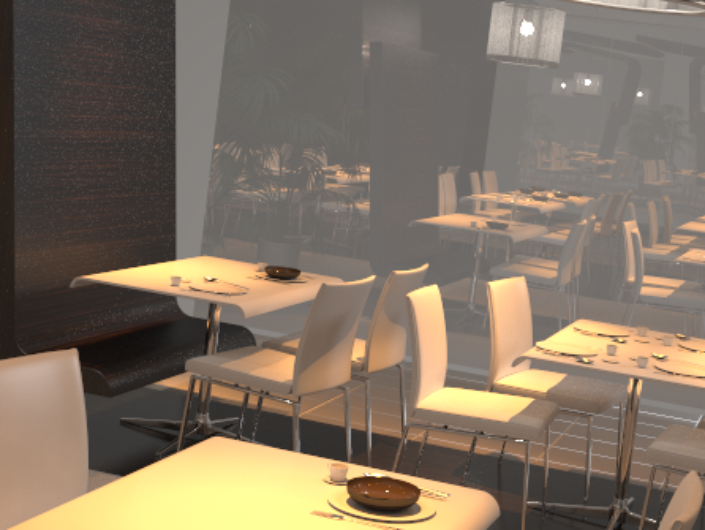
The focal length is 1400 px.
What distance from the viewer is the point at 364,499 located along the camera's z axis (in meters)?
3.10

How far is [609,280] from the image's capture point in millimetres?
7935

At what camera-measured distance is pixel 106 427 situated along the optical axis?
6.37 meters

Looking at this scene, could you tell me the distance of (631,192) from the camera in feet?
25.7

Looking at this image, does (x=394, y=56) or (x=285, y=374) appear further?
(x=394, y=56)

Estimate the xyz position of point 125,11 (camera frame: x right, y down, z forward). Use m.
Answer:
(-1.06, -1.18, 6.53)

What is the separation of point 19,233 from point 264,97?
3.03 m

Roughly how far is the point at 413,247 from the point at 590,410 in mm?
2694

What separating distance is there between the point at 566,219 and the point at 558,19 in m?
1.15

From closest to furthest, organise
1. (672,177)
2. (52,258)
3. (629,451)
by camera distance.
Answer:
1. (629,451)
2. (52,258)
3. (672,177)

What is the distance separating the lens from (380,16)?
8281mm

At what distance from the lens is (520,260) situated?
8105mm

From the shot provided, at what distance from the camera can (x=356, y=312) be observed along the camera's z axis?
5.77 meters

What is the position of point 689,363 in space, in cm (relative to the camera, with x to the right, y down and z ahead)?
(132, 38, 544)

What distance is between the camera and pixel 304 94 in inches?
334

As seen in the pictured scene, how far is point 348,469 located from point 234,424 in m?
3.28

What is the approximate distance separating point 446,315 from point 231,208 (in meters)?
1.52

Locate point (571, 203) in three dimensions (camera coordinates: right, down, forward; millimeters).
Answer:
(1259, -354, 7971)

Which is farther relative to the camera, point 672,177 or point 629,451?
point 672,177

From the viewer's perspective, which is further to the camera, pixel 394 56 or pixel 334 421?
pixel 394 56

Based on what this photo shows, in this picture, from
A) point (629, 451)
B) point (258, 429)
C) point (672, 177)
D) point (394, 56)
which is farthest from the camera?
point (394, 56)

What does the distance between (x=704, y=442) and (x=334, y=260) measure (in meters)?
3.60

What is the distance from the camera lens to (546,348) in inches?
211
